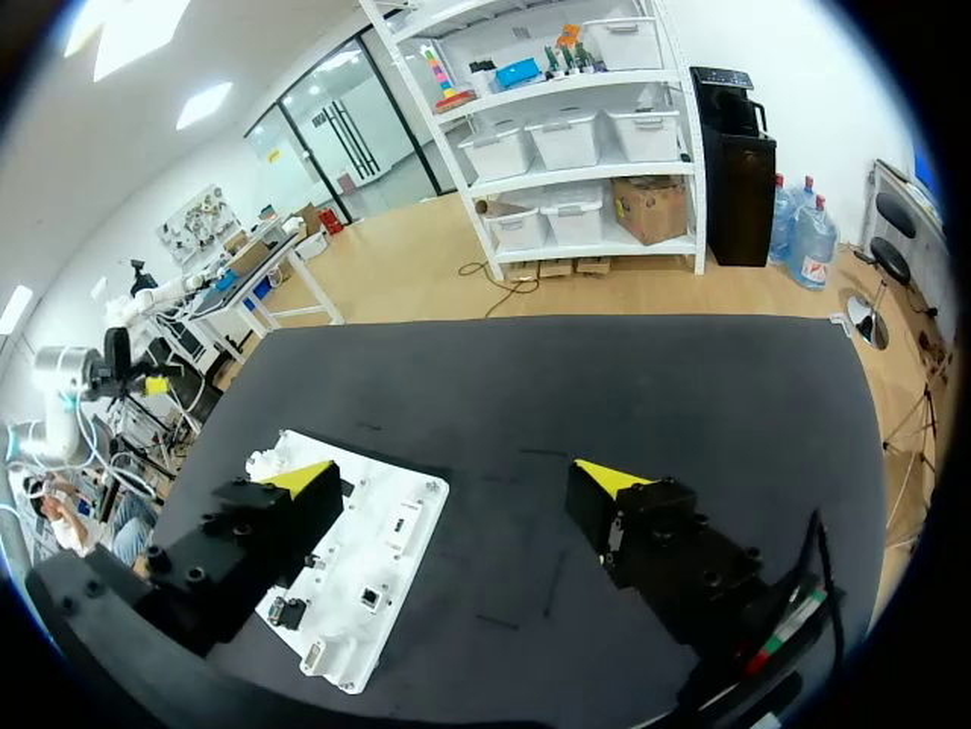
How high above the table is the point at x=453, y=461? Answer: 0.0 cm
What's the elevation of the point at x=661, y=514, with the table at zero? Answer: 18.5 cm
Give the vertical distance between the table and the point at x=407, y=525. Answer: 2.8 cm
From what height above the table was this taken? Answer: 26.8 cm
